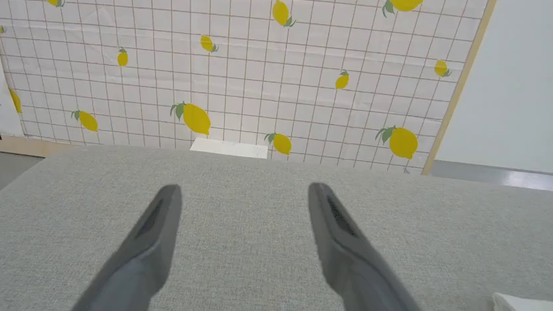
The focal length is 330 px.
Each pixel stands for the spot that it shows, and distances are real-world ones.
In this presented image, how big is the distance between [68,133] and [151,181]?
2.652 ft

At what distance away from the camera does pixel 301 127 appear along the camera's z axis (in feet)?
3.18

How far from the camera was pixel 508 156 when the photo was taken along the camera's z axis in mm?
1208

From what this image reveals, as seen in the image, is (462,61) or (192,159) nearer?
(192,159)

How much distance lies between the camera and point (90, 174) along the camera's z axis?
37.3 centimetres

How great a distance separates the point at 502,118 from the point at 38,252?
130.0cm

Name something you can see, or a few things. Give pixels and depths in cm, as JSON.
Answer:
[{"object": "lemon-print tiled panel", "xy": [239, 43], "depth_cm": 86.0}]

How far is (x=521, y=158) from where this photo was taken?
121.1 centimetres

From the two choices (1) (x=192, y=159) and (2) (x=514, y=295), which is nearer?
(2) (x=514, y=295)

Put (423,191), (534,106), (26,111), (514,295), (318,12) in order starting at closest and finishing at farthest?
(514,295) < (423,191) < (318,12) < (26,111) < (534,106)

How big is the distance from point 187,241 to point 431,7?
32.25 inches

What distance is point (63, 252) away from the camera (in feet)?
0.84

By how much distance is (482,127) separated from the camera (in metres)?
1.16

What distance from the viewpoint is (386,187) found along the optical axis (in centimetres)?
42.2

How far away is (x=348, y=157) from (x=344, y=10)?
0.40 meters

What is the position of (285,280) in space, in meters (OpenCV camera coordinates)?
(0.007, 0.101, 0.261)

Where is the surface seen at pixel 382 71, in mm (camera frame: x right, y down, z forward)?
(269, -216, 897)

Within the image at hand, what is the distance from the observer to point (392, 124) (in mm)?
964
